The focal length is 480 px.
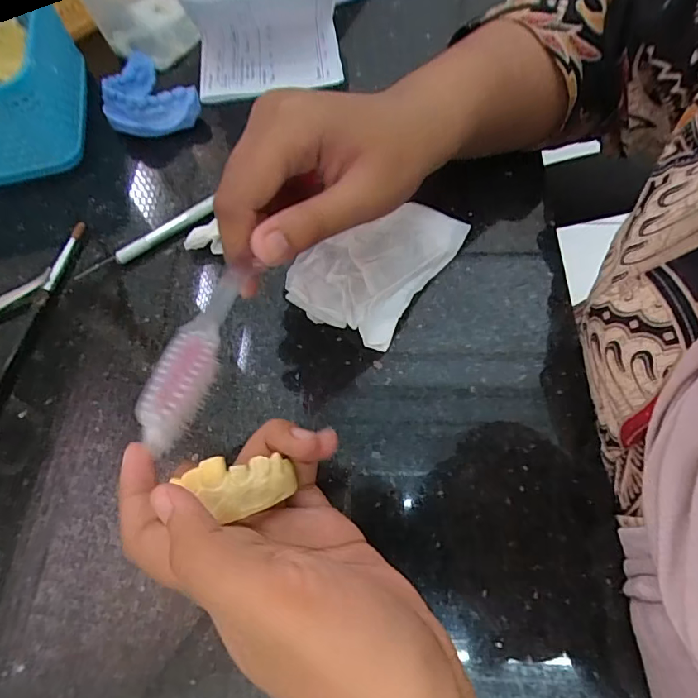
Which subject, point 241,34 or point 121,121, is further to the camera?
point 241,34

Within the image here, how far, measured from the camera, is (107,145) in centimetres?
33.6

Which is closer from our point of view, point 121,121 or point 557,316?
point 557,316

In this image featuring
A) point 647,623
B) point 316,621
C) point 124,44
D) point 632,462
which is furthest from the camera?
point 124,44

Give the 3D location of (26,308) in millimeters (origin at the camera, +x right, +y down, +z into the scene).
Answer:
(-189, -24, 280)

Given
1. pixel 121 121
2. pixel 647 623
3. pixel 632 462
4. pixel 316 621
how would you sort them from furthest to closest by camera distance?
pixel 121 121
pixel 632 462
pixel 647 623
pixel 316 621

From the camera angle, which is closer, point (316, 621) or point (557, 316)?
point (316, 621)

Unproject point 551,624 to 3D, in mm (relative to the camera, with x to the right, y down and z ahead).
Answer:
(83, 114, 197)

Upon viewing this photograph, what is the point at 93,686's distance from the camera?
0.648 feet

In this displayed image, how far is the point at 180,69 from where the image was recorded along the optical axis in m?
0.384

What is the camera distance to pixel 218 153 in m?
0.340

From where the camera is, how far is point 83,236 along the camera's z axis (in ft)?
0.996

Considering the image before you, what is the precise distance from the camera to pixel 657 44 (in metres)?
0.229

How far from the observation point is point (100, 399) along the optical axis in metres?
0.253

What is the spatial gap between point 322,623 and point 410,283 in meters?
0.187

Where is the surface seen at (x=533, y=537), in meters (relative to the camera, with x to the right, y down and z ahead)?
(0.082, 0.083, 0.212)

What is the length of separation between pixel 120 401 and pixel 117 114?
207 mm

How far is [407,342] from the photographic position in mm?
258

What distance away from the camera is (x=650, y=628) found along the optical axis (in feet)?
0.594

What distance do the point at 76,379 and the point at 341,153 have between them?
18.5 centimetres

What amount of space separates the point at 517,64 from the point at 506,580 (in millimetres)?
255

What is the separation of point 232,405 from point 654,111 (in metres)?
0.276

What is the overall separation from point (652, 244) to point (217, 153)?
27.8cm
